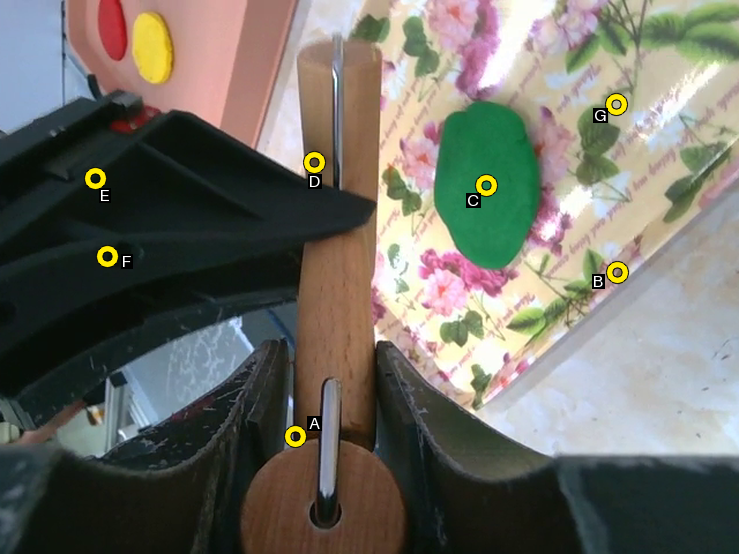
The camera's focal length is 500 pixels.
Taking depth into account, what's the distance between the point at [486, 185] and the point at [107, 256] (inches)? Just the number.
7.9

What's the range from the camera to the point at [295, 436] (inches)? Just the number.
4.4

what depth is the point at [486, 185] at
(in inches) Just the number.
10.8

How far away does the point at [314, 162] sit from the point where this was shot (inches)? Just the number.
6.9

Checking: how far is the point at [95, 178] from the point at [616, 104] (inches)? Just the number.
8.5

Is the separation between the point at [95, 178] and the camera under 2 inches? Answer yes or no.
No

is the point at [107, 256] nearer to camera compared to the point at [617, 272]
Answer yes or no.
Yes

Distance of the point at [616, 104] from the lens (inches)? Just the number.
9.1

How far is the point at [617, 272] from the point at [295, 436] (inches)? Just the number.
7.8

